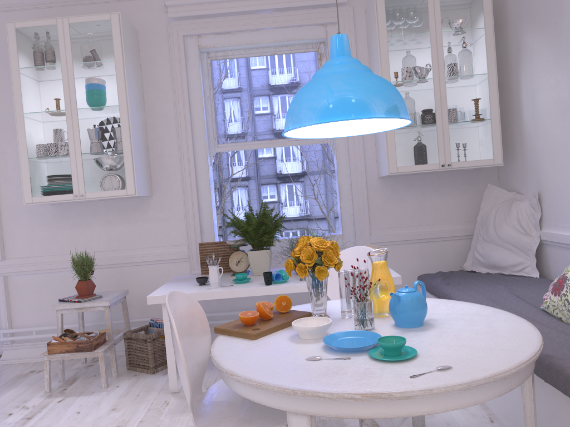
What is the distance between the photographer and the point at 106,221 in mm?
3938

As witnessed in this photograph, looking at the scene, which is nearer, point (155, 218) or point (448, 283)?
point (448, 283)

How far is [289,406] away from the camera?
1.35m

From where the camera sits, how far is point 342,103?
1897 millimetres

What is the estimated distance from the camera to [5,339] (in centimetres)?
391

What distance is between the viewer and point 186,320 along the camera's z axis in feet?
5.94

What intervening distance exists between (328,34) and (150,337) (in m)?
2.65

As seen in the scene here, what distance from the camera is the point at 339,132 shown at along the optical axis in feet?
7.95

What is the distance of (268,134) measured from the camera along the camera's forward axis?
4.05 m

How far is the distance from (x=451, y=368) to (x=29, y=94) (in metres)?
3.38

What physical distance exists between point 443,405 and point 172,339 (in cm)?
83

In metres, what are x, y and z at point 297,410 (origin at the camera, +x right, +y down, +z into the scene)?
(0.03, 0.53, 1.34)

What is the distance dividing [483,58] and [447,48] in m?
0.27

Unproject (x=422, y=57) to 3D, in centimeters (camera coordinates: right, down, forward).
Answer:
(97, -110, 348)

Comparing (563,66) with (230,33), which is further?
(230,33)

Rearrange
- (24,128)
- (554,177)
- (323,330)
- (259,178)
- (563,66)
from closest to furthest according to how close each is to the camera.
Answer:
1. (323,330)
2. (563,66)
3. (554,177)
4. (24,128)
5. (259,178)

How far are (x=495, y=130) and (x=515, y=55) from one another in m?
0.54

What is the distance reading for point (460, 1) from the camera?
136 inches

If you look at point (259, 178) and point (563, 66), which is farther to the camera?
point (259, 178)

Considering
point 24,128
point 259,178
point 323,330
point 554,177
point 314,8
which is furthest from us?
point 259,178

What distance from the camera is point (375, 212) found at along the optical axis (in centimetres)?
391

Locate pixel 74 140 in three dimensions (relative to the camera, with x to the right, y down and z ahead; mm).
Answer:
(-1499, -522, 3522)

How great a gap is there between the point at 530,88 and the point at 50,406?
3.65 meters
